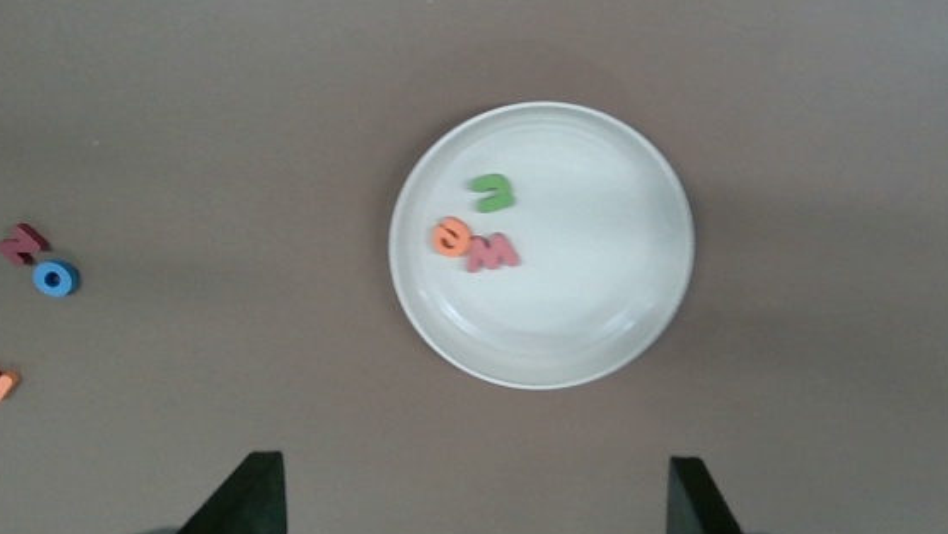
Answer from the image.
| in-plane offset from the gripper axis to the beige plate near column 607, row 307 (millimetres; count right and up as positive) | 71, -29 |
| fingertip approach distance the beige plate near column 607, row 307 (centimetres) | 30.0 |
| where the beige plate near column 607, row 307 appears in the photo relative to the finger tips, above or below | above |
